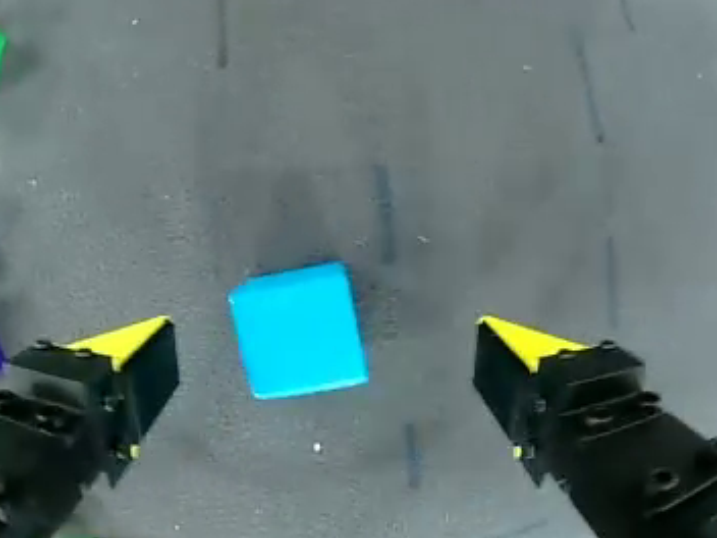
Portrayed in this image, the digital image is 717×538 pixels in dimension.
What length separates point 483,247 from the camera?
13.5 cm

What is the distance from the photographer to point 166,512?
0.470 feet

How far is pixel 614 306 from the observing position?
0.14 meters

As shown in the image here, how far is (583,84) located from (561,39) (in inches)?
0.72

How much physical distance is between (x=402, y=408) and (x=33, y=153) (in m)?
0.16

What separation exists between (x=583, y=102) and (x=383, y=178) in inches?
3.09

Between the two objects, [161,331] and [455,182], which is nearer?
[161,331]

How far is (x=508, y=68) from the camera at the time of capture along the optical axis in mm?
128

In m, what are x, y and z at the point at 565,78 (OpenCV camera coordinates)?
(0.075, -0.064, 0.129)

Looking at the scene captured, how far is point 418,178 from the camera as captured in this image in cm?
13.1

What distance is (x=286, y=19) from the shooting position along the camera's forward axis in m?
0.12

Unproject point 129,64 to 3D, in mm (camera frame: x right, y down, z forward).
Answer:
(-80, -67, 121)

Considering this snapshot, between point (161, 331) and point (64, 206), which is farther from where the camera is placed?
point (64, 206)

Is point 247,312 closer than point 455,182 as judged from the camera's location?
Yes

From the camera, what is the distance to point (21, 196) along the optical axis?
0.12 metres

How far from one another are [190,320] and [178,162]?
0.170 feet

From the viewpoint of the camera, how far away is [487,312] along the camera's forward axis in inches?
5.44

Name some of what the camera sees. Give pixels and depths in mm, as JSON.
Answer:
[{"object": "matte table", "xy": [491, 45], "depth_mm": 127}]
